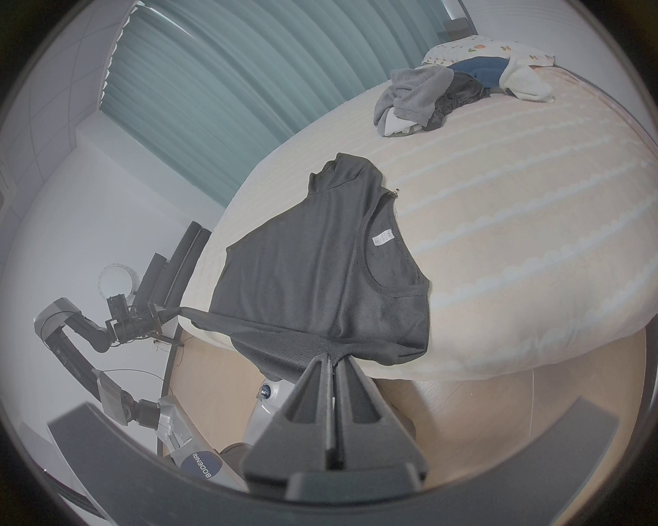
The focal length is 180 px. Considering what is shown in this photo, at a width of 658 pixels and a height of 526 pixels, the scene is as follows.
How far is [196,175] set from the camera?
74.29 inches

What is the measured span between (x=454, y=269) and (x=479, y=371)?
0.385 ft

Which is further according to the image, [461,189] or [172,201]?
[172,201]

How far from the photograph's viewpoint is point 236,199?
44.72 inches

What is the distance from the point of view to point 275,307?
0.320 m

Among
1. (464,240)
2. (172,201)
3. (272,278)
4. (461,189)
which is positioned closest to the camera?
(464,240)

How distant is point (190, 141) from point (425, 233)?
2.565 m

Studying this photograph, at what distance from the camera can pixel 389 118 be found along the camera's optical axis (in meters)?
0.364

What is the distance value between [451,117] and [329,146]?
0.427 metres

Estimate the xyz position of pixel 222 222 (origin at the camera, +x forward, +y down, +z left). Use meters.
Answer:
(1.021, -0.263, 0.680)

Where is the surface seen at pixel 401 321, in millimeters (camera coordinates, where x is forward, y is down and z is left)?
(185, 64, -81)

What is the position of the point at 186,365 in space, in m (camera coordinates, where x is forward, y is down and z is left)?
(1.453, 1.127, 1.567)

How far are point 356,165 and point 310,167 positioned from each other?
265 millimetres

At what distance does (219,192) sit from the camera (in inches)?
85.73

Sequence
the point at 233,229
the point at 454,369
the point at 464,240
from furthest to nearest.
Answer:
1. the point at 233,229
2. the point at 464,240
3. the point at 454,369

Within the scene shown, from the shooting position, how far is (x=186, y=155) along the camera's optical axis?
1616mm

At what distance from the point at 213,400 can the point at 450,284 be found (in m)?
1.618

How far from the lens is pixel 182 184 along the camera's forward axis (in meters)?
1.873

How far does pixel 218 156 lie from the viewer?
5.548 ft

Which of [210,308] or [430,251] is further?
[210,308]

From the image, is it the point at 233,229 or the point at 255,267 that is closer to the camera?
the point at 255,267

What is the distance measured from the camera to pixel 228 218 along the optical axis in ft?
3.208

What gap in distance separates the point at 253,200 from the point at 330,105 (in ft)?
3.858
